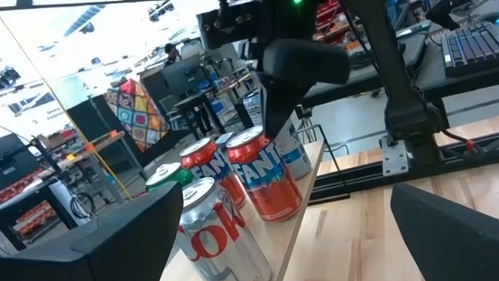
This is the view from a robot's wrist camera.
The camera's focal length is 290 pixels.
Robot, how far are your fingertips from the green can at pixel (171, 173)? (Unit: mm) 304
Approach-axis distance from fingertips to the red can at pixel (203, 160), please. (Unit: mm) 313
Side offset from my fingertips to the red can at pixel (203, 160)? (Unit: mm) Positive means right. -100
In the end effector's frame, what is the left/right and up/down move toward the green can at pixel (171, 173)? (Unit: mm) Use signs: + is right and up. (-129, -112)
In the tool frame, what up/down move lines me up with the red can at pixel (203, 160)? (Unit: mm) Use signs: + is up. -121
